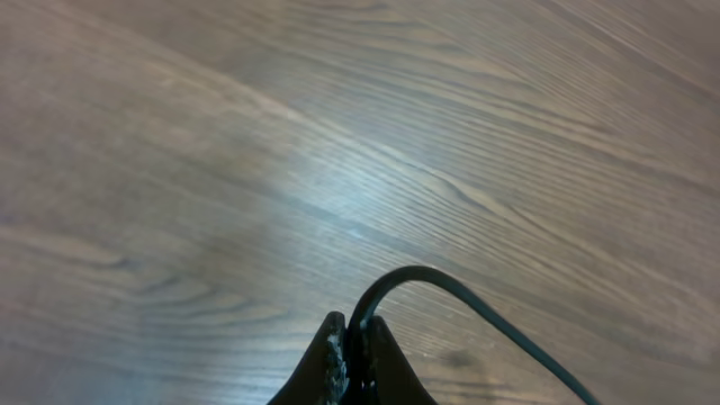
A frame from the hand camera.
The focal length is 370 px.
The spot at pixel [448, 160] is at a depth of 0.341 meters.
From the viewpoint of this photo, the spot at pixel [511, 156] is 0.357 meters away.
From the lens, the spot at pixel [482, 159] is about 0.350 meters away.
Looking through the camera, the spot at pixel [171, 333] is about 0.285 meters away.
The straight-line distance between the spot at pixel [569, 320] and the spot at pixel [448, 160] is 0.210 meters.
